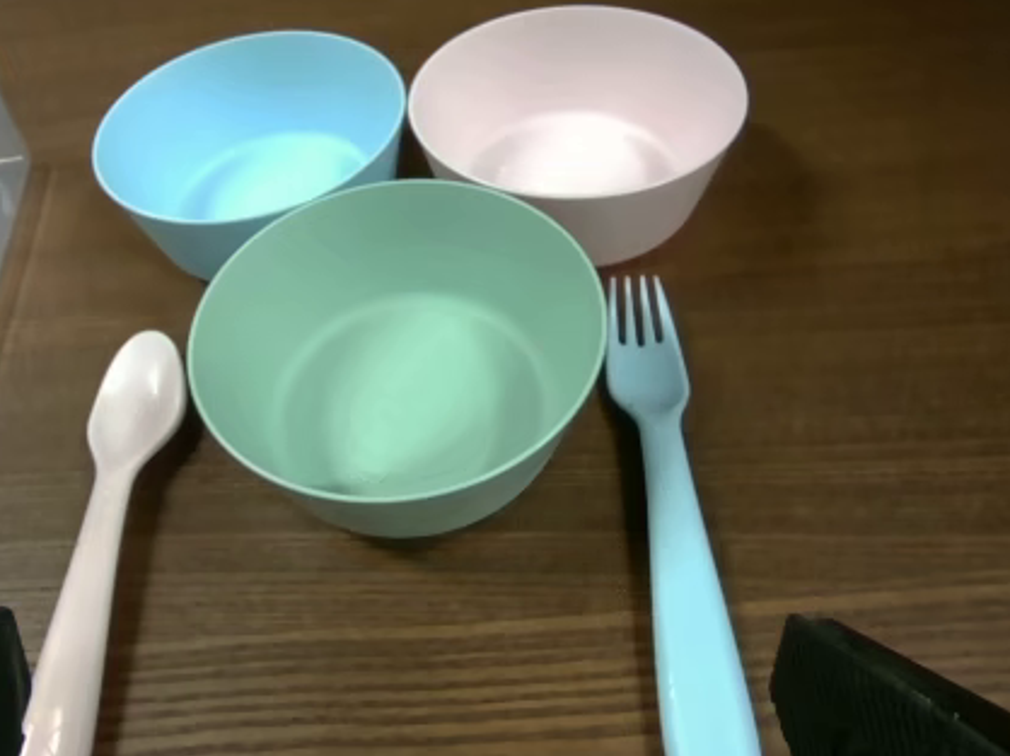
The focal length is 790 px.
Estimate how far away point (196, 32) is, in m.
0.436
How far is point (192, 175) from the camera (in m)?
0.343
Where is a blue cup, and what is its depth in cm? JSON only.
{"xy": [252, 126], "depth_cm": 35.1}
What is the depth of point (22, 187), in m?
0.362
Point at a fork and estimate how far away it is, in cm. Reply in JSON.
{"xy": [704, 694], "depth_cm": 19.0}
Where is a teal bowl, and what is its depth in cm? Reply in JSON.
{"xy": [397, 344], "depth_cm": 27.9}
